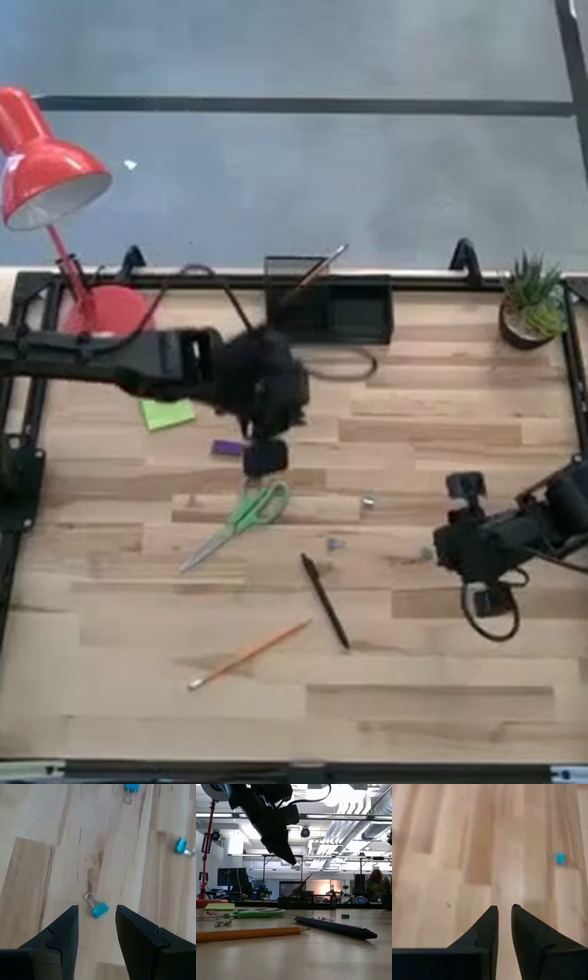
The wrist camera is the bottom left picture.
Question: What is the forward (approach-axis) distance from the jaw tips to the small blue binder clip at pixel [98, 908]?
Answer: 5.5cm.

